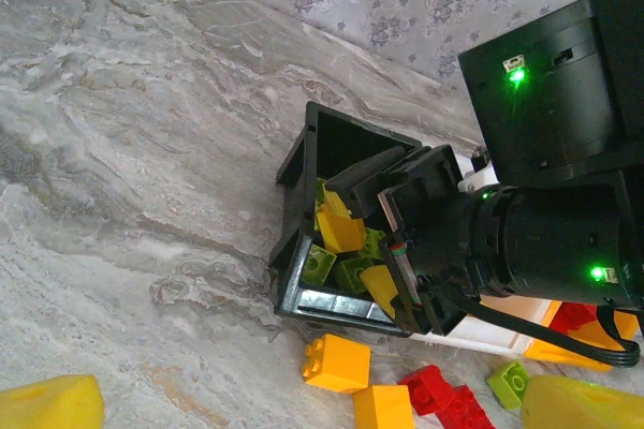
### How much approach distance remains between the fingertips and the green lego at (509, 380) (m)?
Around 0.223 meters forward.

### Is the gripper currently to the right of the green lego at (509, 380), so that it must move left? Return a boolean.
false

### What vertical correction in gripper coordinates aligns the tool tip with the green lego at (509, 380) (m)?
Shift 0.207 meters down.

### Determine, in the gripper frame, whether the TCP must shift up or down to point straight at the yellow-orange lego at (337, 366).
Go down.

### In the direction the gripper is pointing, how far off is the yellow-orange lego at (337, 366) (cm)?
17.0 centimeters in the pointing direction.

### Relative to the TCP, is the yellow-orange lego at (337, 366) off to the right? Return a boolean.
true

